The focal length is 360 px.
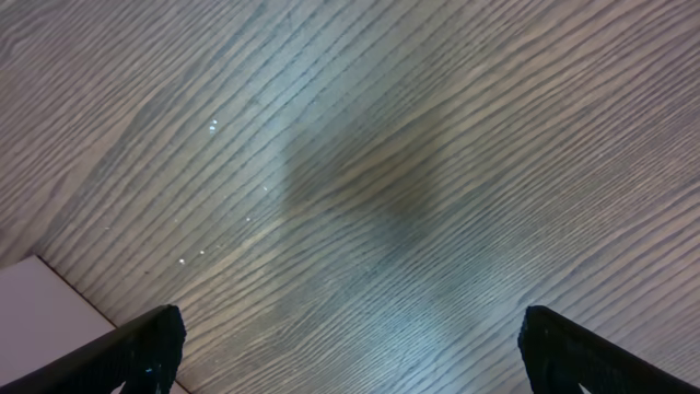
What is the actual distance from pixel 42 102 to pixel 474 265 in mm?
335

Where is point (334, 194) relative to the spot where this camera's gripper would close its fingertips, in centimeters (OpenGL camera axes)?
(-0.9, 3.6, -16.6)

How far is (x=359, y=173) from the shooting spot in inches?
10.17

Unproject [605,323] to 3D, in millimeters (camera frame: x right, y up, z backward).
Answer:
(209, -103, -284)

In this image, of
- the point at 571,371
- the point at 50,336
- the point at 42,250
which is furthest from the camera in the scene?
the point at 42,250

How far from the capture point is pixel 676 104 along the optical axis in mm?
251

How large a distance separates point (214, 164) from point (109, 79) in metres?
0.091

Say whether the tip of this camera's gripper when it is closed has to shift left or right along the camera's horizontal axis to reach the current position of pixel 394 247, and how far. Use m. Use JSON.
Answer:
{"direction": "right", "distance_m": 0.036}

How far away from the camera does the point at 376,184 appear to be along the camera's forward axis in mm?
260

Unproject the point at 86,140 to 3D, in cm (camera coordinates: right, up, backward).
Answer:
(-18.7, 4.0, -25.2)

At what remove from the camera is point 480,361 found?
0.951ft

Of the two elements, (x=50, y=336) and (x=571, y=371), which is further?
(x=50, y=336)

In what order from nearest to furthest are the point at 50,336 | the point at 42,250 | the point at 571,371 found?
1. the point at 571,371
2. the point at 50,336
3. the point at 42,250

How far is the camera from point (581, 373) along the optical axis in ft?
0.233

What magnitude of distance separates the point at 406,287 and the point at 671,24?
259 millimetres

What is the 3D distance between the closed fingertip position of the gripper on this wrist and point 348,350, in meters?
0.213

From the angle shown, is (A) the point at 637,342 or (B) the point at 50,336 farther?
(A) the point at 637,342

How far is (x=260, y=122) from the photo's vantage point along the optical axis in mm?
250

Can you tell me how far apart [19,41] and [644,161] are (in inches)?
17.66

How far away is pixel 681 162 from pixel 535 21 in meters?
0.153

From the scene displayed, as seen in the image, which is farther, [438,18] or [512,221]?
[512,221]

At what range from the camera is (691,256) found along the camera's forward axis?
0.274 m

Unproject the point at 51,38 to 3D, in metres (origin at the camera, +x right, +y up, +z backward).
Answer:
(-0.200, 0.106, -0.238)

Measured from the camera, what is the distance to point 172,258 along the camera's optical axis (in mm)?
271

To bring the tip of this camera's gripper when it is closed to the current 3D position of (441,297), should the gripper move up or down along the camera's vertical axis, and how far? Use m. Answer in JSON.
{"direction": "down", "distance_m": 0.045}

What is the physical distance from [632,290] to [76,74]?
0.445 meters

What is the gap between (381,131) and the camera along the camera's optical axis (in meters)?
0.252
